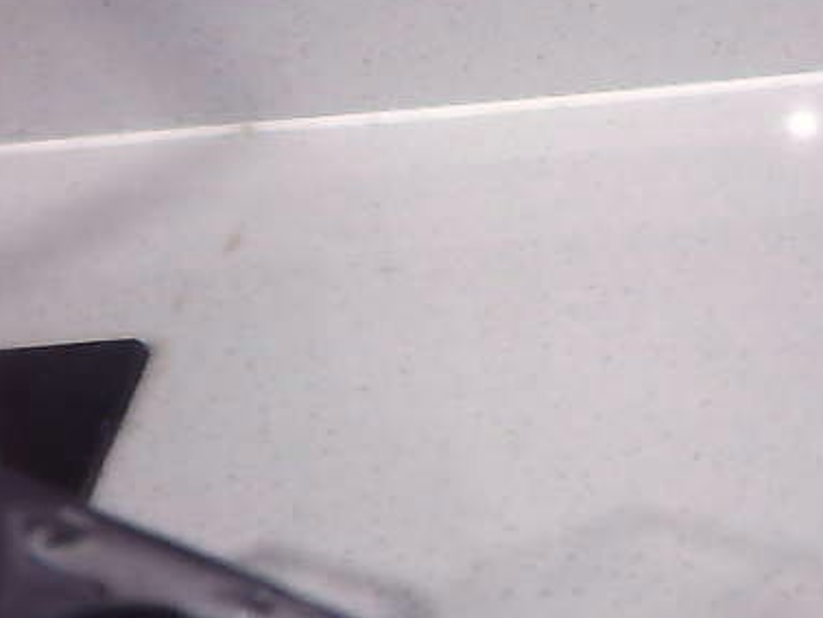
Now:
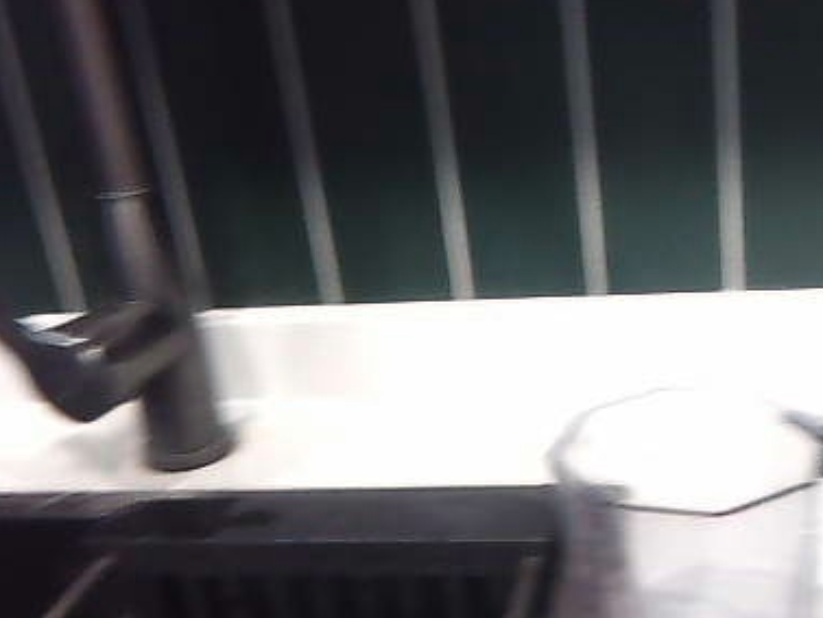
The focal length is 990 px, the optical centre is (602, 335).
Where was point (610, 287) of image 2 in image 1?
out of view
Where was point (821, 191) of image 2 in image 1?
out of view
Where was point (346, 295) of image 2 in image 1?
out of view
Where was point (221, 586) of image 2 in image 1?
out of view
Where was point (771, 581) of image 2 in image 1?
out of view
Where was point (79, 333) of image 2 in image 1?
out of view
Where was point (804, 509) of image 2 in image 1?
out of view
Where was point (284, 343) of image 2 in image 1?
out of view
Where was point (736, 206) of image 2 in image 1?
out of view
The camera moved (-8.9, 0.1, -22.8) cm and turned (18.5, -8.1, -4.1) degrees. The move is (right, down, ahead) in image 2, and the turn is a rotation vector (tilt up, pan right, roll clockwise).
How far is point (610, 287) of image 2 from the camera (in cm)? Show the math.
Match in image 1: out of view, so can't triangulate
Depth by eye ~ 56.0 cm
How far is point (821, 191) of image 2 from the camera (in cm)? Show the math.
Match in image 1: out of view, so can't triangulate
Depth by eye ~ 53.2 cm
